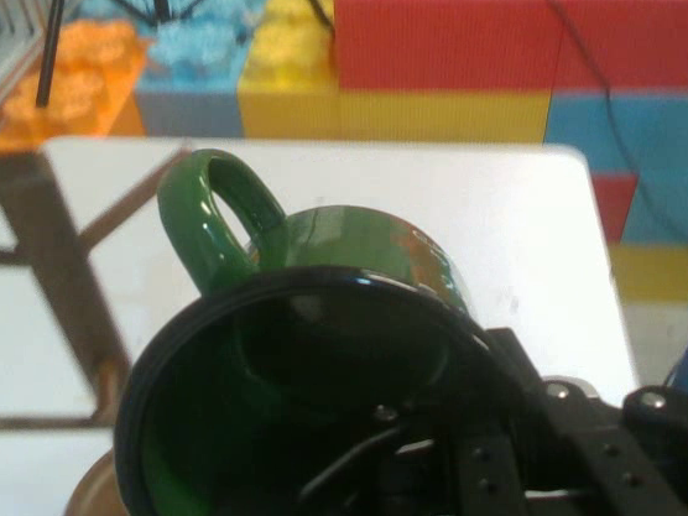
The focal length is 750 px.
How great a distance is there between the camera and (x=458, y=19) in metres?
0.995

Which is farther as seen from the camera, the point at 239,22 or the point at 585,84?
the point at 239,22

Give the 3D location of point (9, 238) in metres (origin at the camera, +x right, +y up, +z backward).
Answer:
(-0.319, 0.019, -0.724)

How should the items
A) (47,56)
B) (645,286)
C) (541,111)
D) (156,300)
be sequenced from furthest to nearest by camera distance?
(645,286), (541,111), (47,56), (156,300)

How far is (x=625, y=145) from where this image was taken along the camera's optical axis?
3.670 feet

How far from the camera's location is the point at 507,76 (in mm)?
1051

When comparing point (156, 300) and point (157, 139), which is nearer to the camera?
point (156, 300)

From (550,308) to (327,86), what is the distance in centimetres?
57.5

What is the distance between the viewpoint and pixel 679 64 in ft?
3.356

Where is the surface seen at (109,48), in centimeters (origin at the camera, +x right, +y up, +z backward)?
(-34.4, 30.8, -110.4)

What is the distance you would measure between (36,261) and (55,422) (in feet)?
0.379

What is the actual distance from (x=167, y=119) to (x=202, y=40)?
13.1 centimetres

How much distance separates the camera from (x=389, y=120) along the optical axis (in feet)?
3.665

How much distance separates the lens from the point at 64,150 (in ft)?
2.686

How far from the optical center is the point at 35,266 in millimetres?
313

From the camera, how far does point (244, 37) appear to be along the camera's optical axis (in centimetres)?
117.3

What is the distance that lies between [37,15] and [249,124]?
0.351 m

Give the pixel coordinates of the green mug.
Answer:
(326, 359)
